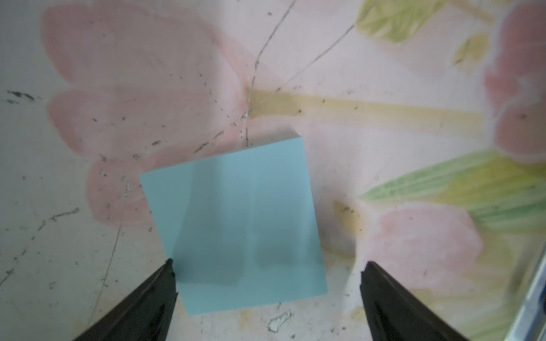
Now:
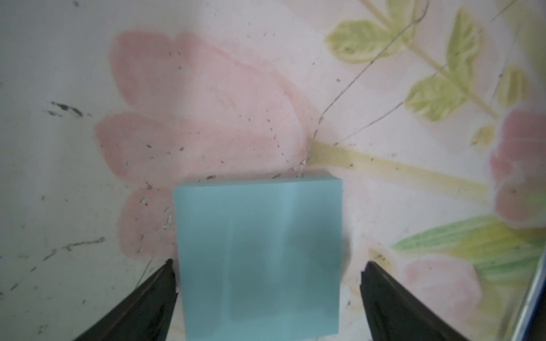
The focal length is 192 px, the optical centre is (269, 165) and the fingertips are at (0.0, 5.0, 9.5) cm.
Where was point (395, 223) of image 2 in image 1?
[361, 171]
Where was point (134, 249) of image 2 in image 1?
[104, 216]
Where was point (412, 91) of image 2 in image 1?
[365, 8]
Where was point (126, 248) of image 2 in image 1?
[98, 216]
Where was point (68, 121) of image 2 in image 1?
[24, 106]
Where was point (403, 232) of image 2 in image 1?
[372, 180]
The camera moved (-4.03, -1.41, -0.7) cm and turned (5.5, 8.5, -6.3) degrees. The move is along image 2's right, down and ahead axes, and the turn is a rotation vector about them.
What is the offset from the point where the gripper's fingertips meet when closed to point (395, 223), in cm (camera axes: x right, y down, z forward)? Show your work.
In image 1: (361, 171)
Lens distortion: small
Corrected for the turn = (361, 171) rotated by (-5.5, -8.5, 6.3) degrees = (327, 197)
Parallax in x = 327 - 395 = -68 px
Pixels from centre = 327 - 269 = 58 px
Depth = (focal length · move right - pixels from centre · move ahead) / parallax = (192 · (-4.03) - 58 · (-0.7)) / (-68) = (-773.76 - (-40.6)) / (-68) = -733.16 / (-68) = 10.8 cm
Right of the camera ≈ 7.1 cm
Down from the camera ≈ 3.0 cm
Offset = (right, down, depth) - fingertips = (7.1, 3.0, 10.8) - (0.0, 5.0, 9.5) = (7.1, -2.0, 1.3) cm
Between the fingers? no
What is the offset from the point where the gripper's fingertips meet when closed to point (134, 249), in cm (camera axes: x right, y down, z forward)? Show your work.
In image 1: (104, 216)
Lens distortion: small
Corrected for the turn = (104, 216) rotated by (-5.5, -8.5, 6.3) degrees = (33, 223)
Parallax in x = 33 - 134 = -101 px
Pixels from centre = 33 - 269 = -236 px
Depth = (focal length · move right - pixels from centre · move ahead) / parallax = (192 · (-4.03) - (-236) · (-0.7)) / (-101) = (-773.76 - 165.2) / (-101) = -938.96 / (-101) = 9.3 cm
Right of the camera ≈ -6.6 cm
Down from the camera ≈ 3.8 cm
Offset = (right, down, depth) - fingertips = (-6.6, 3.8, 9.3) - (0.0, 5.0, 9.5) = (-6.6, -1.2, -0.2) cm
Between the fingers? no
